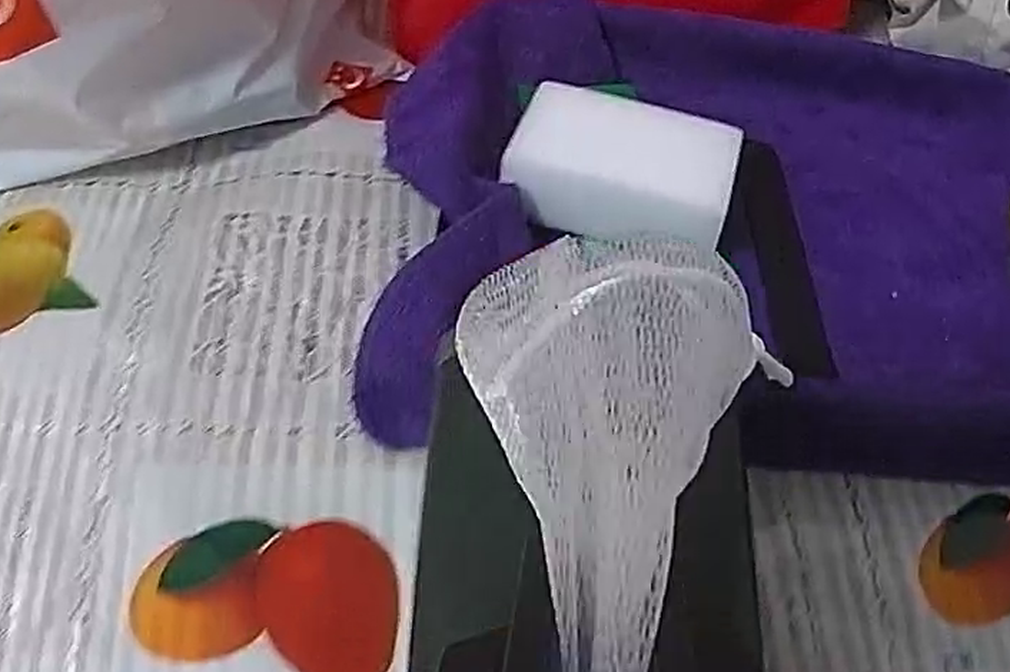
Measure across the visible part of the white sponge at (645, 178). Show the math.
Real size ≈ 8.0 cm
Opposite edges: (510, 141), (729, 201)
Size in pixels = √((729 − 510)² + (201 − 141)²) = 227 px
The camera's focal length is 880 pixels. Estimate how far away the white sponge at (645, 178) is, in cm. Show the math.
Depth = focal length × real size / size in pixels = 880 × 8.0 / 227 = 31.0 cm
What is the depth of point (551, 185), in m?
0.30
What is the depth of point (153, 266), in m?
0.31
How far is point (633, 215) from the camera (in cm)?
29.9
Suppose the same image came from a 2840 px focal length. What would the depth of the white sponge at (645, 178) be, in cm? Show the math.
Depth = focal length × real size / size in pixels = 2840 × 8.0 / 227 = 100.1 cm
